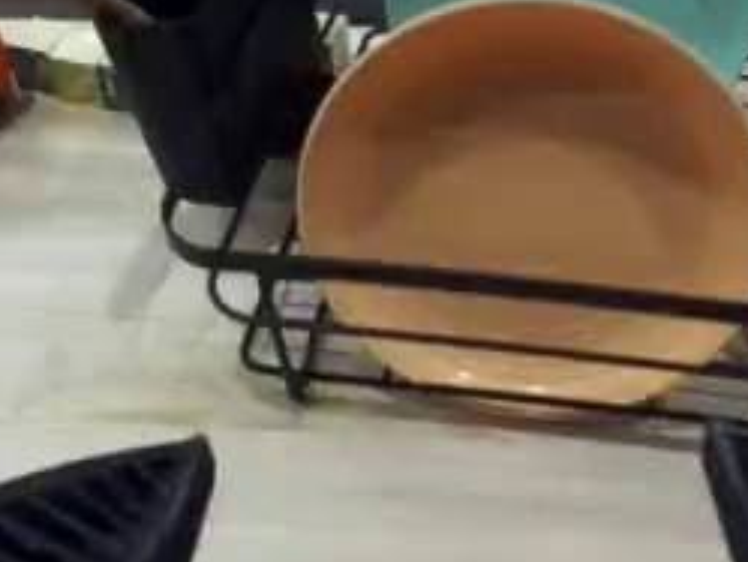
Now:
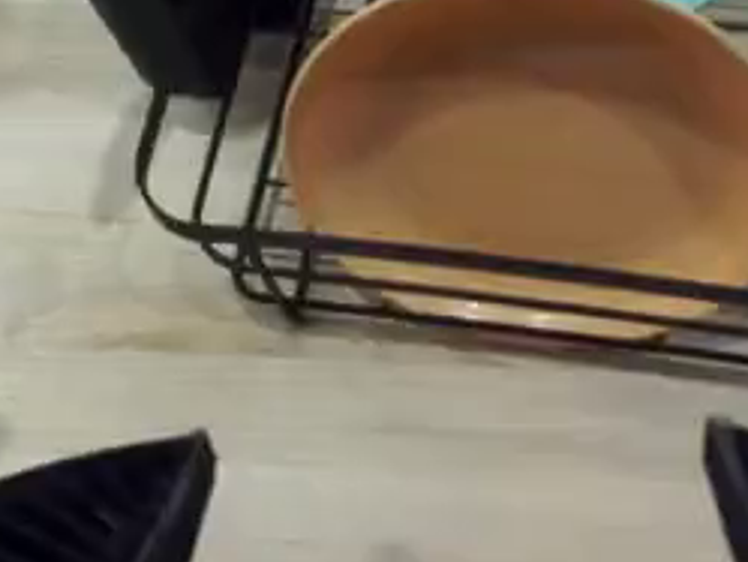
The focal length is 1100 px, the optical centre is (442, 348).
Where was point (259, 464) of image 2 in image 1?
[259, 524]
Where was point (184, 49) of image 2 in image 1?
[209, 149]
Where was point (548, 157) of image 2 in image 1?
[542, 214]
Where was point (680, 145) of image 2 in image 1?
[663, 194]
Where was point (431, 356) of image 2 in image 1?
[430, 429]
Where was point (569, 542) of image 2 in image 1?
out of view
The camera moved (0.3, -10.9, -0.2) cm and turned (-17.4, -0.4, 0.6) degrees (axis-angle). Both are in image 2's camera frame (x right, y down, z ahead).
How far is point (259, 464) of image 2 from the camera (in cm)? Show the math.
Same point in image 1: (259, 524)
Lens distortion: small
Corrected for the turn = (259, 524) rotated by (17.4, 0.4, -0.6) degrees = (267, 189)
Disparity in y = 189 - 464 = -275 px
Pixels from centre = 189 - 348 = -159 px
Depth = (focal length * move down - pixels from centre * move ahead) / disparity = (1100 * (-10.9) - (-159) * (-0.2)) / (-275) = (-11990 - 31.8) / (-275) = -12021.8 / (-275) = 43.7 cm
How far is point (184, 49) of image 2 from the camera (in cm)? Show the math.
Same point in image 1: (209, 149)
Lens distortion: small
Corrected for the turn = (209, 149) rotated by (17.4, 0.4, -0.6) degrees = (188, -225)
Disparity in y = -225 - 49 = -274 px
Pixels from centre = -225 - 348 = -573 px
Depth = (focal length * move down - pixels from centre * move ahead) / disparity = (1100 * (-10.9) - (-573) * (-0.2)) / (-274) = (-11990 - 114.6) / (-274) = -12104.6 / (-274) = 44.2 cm
